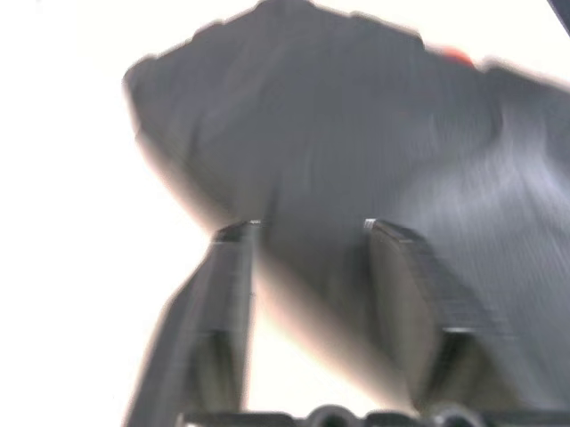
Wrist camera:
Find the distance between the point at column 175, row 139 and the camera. 6.2 in.
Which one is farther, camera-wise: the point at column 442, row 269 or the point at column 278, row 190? The point at column 278, row 190.
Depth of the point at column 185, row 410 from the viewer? 2.8 in.
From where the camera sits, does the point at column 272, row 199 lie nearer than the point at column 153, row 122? Yes.
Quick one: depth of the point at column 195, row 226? 5.7 in.
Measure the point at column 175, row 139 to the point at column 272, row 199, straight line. 2.4 in.
